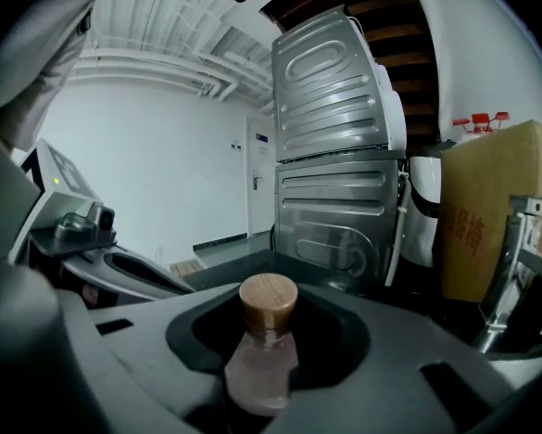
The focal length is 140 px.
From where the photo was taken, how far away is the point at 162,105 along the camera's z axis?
116.4 cm

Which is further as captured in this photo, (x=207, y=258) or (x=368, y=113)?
(x=207, y=258)

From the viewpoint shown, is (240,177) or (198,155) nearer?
(198,155)

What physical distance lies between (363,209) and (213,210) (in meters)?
1.848

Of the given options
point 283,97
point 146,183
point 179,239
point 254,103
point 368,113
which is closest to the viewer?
point 368,113

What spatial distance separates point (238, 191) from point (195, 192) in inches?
26.70

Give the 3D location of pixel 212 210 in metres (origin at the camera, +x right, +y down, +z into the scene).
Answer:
(-0.819, -0.095, 1.875)

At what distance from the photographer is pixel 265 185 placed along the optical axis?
2522 mm

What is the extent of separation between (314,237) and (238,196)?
1786 mm

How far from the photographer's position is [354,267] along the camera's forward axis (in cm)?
45.6

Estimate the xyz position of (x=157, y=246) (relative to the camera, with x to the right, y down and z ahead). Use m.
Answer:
(-1.361, 0.361, 1.402)

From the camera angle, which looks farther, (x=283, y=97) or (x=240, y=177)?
(x=240, y=177)

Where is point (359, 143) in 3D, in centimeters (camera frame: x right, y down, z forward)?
(29.2, -24.2, 38.7)

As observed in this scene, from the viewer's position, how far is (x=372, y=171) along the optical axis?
37.6 centimetres

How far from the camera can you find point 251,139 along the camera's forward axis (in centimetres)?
217.6

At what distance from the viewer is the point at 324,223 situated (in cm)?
51.9

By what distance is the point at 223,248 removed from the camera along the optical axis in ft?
6.299

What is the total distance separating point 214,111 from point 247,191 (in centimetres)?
133.8

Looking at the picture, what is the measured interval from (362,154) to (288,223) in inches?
16.05

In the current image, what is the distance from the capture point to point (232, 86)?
1409 millimetres

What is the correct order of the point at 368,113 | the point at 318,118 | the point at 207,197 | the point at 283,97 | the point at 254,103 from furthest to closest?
the point at 254,103 > the point at 207,197 > the point at 283,97 > the point at 318,118 > the point at 368,113

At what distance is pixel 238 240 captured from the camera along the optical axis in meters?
2.230

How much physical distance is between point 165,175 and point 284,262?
69.56 inches
